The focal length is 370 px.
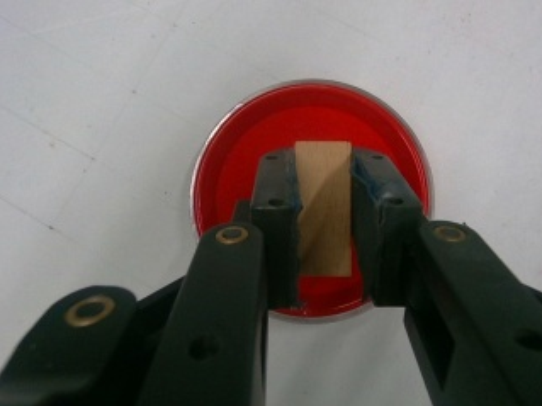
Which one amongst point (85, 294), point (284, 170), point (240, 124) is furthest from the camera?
point (240, 124)

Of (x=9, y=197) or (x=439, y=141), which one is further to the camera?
(x=9, y=197)

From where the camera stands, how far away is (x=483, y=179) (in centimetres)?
12.5

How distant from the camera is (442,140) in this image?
0.13 m

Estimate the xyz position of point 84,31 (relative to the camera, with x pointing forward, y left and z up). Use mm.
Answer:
(151, 73, 68)

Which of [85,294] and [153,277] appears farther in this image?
[153,277]

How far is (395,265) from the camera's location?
8.0cm

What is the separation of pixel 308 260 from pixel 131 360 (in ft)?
0.17

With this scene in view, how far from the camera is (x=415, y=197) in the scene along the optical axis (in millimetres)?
78

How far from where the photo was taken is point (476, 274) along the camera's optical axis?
0.201 feet

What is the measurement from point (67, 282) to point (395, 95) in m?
0.14

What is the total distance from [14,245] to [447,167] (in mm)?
165

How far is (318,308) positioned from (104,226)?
0.09m

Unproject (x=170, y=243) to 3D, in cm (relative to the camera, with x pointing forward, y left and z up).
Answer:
(14.0, 3.7, -1.5)

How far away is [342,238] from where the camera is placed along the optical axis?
9.8cm

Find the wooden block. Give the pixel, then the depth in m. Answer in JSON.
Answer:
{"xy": [323, 204], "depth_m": 0.097}

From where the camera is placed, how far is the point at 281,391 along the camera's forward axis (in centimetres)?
13.0

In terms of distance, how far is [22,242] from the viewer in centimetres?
14.8
